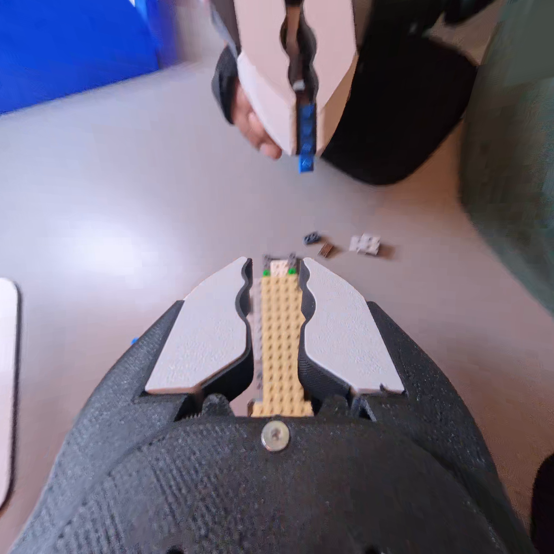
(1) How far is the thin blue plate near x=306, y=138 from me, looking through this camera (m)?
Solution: 0.126 meters
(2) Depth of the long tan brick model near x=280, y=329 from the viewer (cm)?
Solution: 20.1 centimeters
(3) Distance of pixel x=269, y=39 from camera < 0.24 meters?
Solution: Yes
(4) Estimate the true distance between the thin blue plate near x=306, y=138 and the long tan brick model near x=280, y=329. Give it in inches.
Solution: 5.6 inches
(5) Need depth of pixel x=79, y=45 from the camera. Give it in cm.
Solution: 26.8 centimeters
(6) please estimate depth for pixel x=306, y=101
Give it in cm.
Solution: 17.6 centimeters
